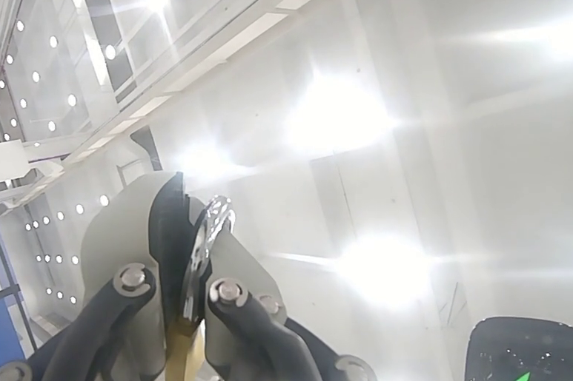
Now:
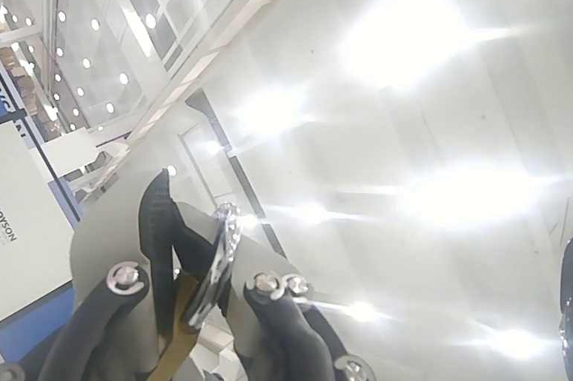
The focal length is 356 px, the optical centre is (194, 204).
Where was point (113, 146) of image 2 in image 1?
[47, 165]
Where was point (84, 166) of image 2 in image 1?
[10, 180]
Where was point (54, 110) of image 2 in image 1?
out of view
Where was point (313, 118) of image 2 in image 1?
[250, 175]
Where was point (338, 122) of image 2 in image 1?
[271, 183]
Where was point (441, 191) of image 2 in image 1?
[352, 260]
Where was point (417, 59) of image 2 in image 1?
[346, 140]
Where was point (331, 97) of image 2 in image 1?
[268, 159]
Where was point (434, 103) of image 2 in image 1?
[355, 181]
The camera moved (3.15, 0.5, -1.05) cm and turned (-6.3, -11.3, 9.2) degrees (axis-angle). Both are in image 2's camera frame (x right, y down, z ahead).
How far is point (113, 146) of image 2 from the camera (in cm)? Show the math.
Match in image 1: (47, 165)
Lens distortion: small
Corrected for the turn = (47, 165) rotated by (6.3, 11.3, -9.2) degrees = (115, 146)
Disparity in x = 115 - 113 = 2 px, too small to triangulate
Estimated depth: about 842.1 cm
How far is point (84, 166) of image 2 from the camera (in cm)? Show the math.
Match in image 1: (10, 180)
Lens distortion: small
Corrected for the turn = (10, 180) rotated by (6.3, 11.3, -9.2) degrees = (86, 166)
Disparity in x = 86 - 84 = 2 px, too small to triangulate
Estimated depth: about 823.5 cm
